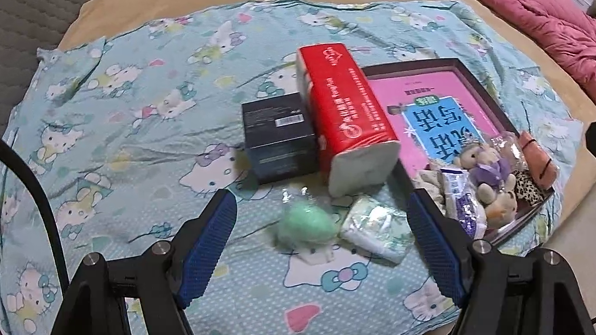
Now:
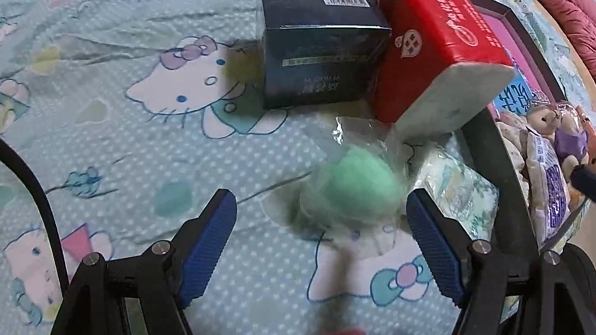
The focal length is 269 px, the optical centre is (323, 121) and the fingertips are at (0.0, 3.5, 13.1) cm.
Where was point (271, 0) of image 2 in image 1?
[248, 129]
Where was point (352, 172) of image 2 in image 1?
[295, 216]
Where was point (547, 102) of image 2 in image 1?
[476, 141]
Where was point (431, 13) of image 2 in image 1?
[331, 122]
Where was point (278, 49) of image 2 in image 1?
[255, 156]
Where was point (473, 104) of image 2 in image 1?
[380, 166]
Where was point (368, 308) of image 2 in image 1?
[319, 292]
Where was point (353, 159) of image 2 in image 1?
[297, 208]
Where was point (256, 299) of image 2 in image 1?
[256, 285]
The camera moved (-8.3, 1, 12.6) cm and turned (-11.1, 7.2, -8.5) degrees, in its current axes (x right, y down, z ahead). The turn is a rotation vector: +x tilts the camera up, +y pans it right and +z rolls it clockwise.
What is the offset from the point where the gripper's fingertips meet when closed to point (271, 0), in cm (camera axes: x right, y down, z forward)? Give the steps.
Same point in image 1: (248, 129)
Lens distortion: too large to triangulate
Depth by eye ≈ 14.1 cm
Right of the camera ≈ -3.0 cm
Down from the camera ≈ -7.0 cm
From the fingertips = (right, down, depth) − fingertips = (-3.0, -7.0, 14.1) − (0.0, 3.5, 13.1) = (-3.0, -10.5, 1.0) cm
Between the fingers? no
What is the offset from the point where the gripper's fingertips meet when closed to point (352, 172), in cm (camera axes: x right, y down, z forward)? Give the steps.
Same point in image 1: (295, 216)
Lens distortion: small
Without the rotation = (295, 216) rotated by (11.1, -7.2, 8.5) degrees = (253, 155)
Disparity in x = 253 − 352 = -99 px
Pixels from centre = 253 − 323 = -70 px
Depth = (focal length × move right − pixels from centre × move ahead) / disparity = (269 × (-8.3) − (-70) × 12.6) / (-99) = (-2232.7 − (-882)) / (-99) = -1350.7 / (-99) = 13.6 cm
Right of the camera = (x − centre x) × depth / focal length = (352 − 323) × 13.6 / 269 = 1.5 cm
Down from the camera = (y − centre y) × depth / focal length = (172 − 121) × 13.6 / 269 = 2.6 cm
From the fingertips = (right, down, depth) − fingertips = (1.5, 2.6, 13.6) − (0.0, 3.5, 13.1) = (1.5, -0.9, 0.5) cm
Between the fingers? maybe
